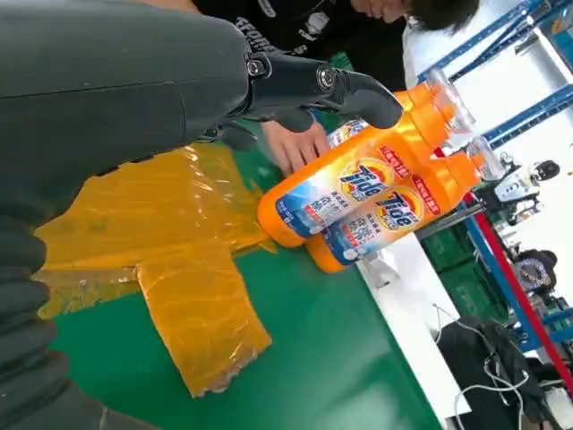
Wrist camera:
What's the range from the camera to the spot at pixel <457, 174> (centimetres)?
Roughly 50.1 cm from the viewpoint.
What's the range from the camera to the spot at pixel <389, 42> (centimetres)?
Roughly 100.2 cm from the viewpoint.
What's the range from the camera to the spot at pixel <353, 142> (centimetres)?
Roughly 46.7 cm from the viewpoint.
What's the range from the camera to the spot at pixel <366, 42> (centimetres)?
Roughly 100.9 cm from the viewpoint.
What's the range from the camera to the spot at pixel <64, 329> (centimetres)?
Roughly 27.5 cm from the viewpoint.
